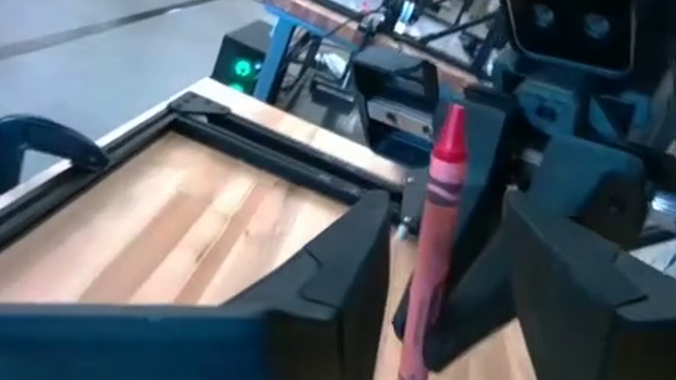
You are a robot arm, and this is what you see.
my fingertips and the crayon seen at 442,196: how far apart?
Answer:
0.5 cm from the fingertips.
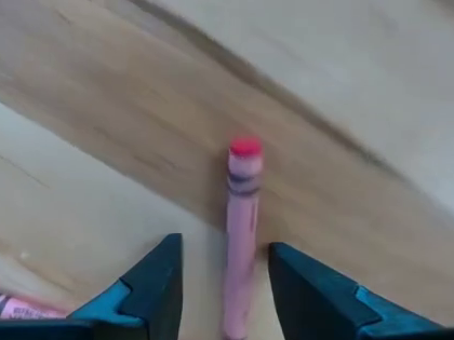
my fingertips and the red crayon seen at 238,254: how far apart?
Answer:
0.5 cm from the fingertips.
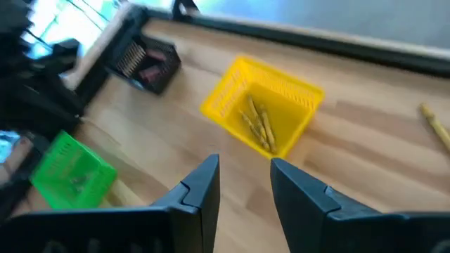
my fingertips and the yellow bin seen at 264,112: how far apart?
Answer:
26.4 cm from the fingertips.
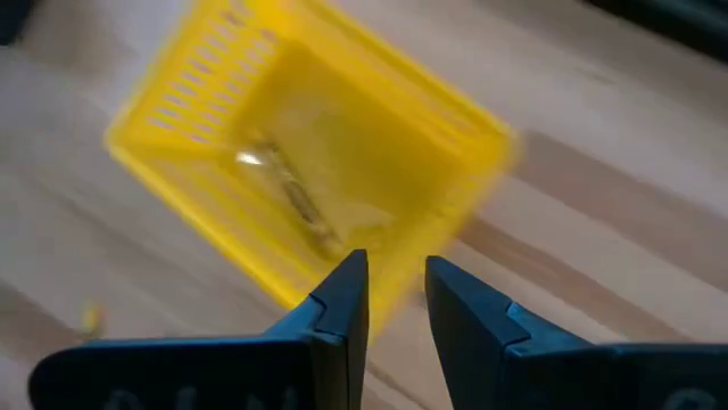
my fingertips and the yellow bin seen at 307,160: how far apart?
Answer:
12.1 cm from the fingertips.
